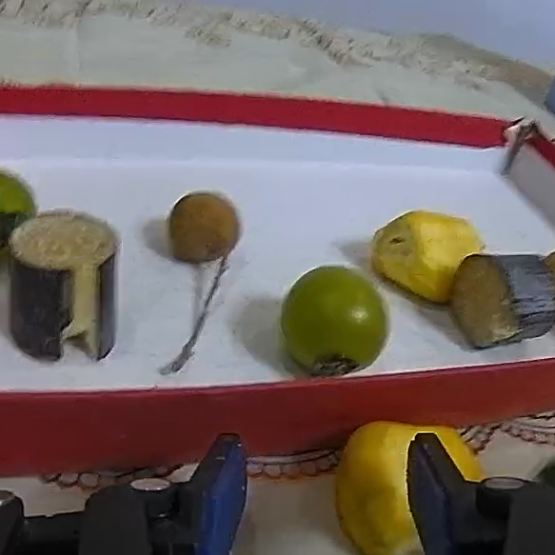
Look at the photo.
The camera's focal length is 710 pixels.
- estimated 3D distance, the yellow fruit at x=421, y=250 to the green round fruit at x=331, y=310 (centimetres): 7.1
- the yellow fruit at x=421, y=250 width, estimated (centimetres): 3.2
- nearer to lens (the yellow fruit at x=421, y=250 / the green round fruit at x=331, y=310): green round fruit
